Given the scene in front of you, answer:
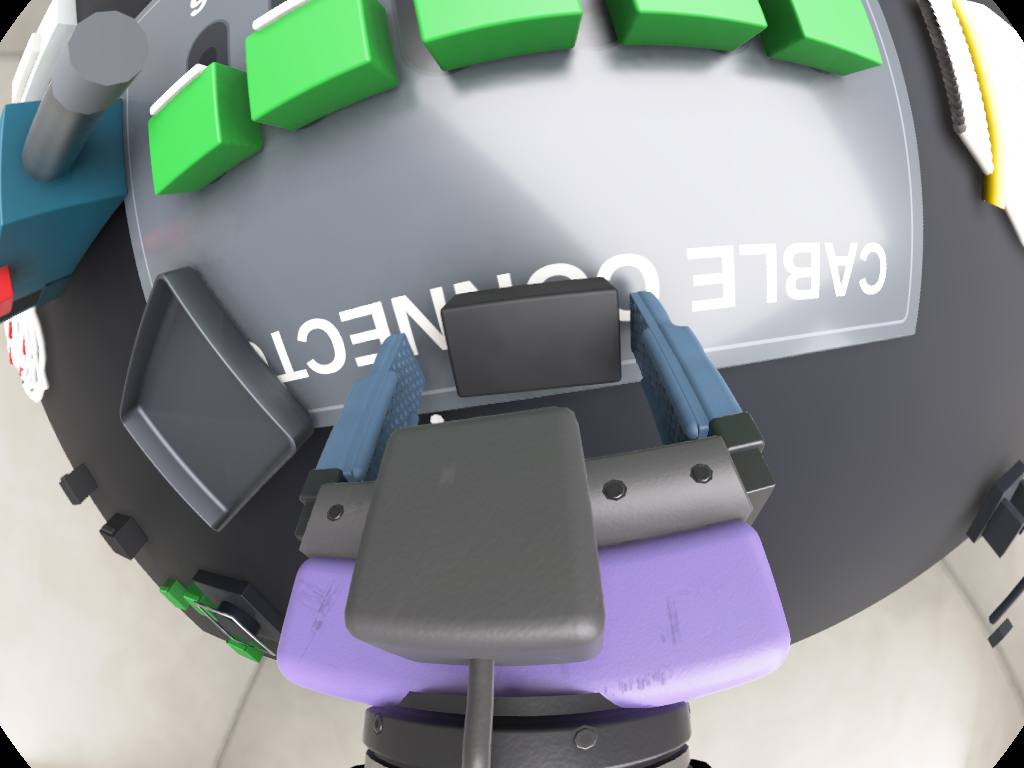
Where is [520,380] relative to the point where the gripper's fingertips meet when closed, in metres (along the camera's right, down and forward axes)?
(0.000, 0.018, -0.005)

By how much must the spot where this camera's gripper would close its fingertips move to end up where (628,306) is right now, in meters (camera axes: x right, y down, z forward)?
(0.051, -0.017, 0.008)

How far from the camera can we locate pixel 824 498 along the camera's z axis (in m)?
0.231

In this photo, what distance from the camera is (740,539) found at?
2.03 inches

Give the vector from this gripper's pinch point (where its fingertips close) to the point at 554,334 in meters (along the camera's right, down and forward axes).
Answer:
(0.013, 0.000, -0.015)

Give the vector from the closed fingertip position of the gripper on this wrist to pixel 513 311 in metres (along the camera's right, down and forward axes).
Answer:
(-0.003, -0.008, -0.018)

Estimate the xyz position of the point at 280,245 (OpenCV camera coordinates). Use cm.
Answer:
(-12.1, -7.3, 15.9)

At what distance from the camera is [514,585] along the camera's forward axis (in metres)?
0.036

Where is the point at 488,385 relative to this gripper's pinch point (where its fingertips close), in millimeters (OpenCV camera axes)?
(-13, 20, -4)

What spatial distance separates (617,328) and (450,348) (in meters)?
0.067

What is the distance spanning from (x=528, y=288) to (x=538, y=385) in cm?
4.1

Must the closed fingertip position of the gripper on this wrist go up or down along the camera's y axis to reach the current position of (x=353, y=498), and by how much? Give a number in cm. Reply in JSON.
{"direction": "down", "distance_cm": 4.6}

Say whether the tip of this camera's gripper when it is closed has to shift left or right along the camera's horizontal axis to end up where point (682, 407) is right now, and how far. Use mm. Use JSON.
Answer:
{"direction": "right", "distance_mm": 42}

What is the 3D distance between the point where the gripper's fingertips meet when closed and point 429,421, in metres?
0.088

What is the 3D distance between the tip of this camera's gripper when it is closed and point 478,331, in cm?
2.1

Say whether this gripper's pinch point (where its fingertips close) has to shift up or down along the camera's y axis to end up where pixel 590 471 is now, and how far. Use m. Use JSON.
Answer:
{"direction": "down", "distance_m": 0.037}

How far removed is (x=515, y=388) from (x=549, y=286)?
0.147 feet

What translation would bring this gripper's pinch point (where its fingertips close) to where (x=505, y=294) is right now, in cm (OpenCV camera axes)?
(-0.6, -1.7, -1.0)

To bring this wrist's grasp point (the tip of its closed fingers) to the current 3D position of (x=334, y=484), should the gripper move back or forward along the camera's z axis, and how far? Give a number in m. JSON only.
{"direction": "back", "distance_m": 0.075}

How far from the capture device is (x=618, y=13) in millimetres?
95
